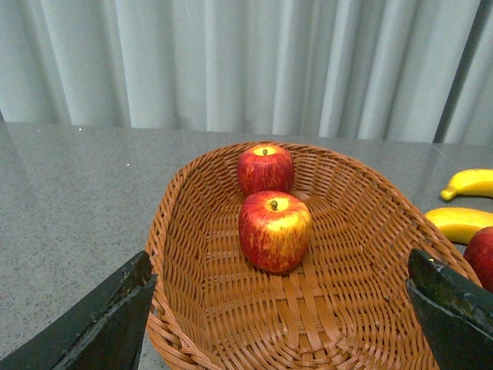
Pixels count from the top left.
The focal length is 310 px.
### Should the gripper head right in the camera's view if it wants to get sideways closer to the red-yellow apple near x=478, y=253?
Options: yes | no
yes

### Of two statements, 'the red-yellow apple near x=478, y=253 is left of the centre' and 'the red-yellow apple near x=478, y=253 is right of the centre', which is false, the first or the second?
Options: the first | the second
the first

